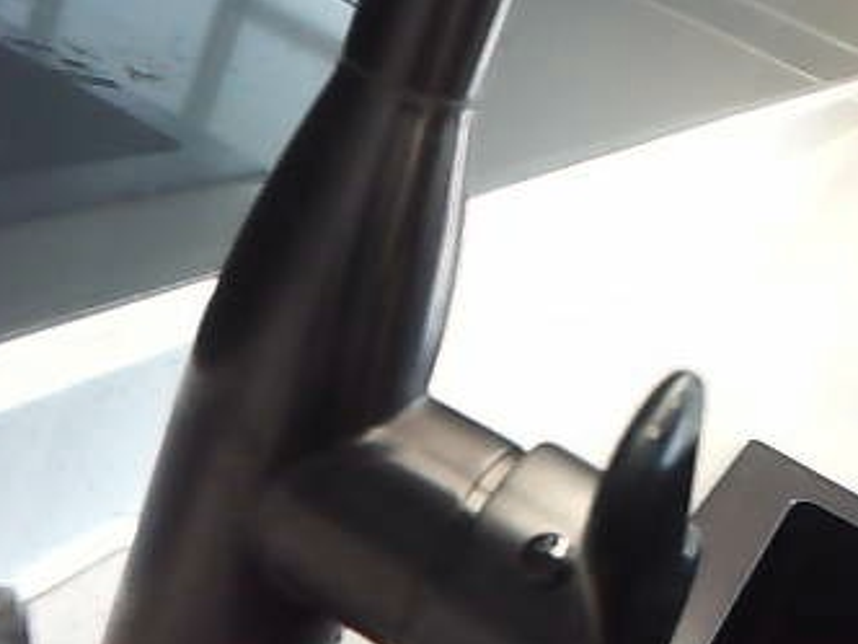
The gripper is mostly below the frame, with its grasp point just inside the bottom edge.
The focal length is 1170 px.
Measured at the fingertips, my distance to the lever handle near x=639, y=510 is 2.9 centimetres.
